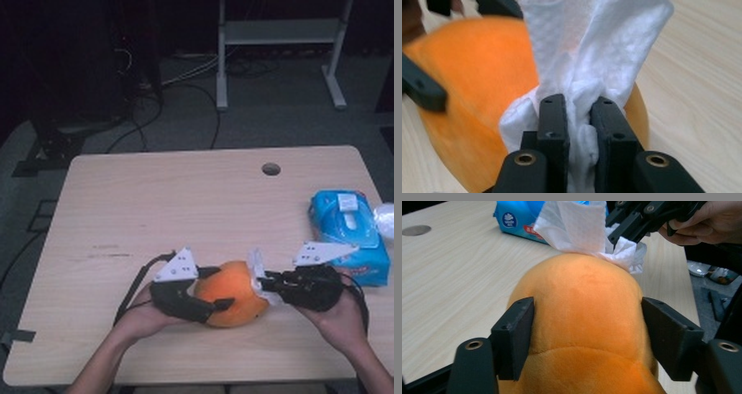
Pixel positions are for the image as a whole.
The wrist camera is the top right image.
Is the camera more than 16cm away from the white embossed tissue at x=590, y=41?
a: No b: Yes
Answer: a
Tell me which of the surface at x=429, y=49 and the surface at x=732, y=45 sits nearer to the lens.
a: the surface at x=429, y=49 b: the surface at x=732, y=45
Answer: a
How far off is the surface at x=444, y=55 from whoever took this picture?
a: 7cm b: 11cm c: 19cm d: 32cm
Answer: b
